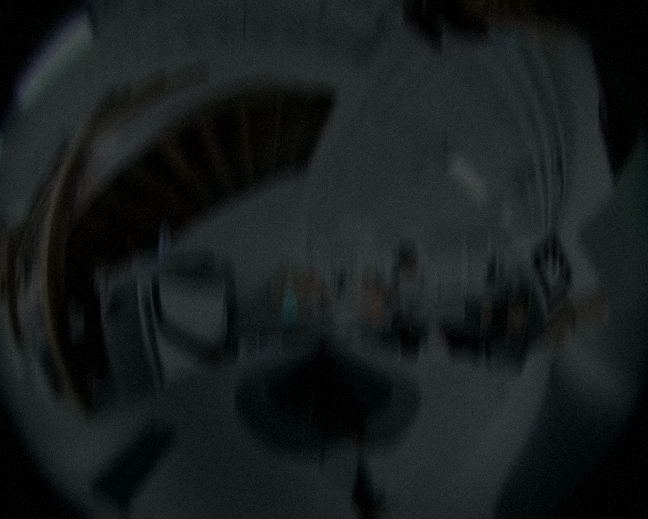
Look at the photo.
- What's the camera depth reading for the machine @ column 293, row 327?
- In this image, the depth of the machine @ column 293, row 327 is roughly 59.5 cm.
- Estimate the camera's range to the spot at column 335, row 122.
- Relative to the camera, the spot at column 335, row 122 sits at a depth of 109.3 cm.
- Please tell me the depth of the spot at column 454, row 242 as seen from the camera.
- From where the picture was taken, the spot at column 454, row 242 is about 439.0 cm away.
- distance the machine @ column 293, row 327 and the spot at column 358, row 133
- The distance of the machine @ column 293, row 327 from the spot at column 358, row 133 is about 169.1 cm.
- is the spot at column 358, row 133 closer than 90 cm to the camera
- No.
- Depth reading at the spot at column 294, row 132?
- The range from the camera to the spot at column 294, row 132 is 123.2 cm.
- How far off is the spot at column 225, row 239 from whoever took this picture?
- The z-distance from the camera to the spot at column 225, row 239 is 169.3 cm.
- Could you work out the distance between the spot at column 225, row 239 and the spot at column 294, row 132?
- The distance separating the spot at column 225, row 239 and the spot at column 294, row 132 is roughly 143.4 cm.
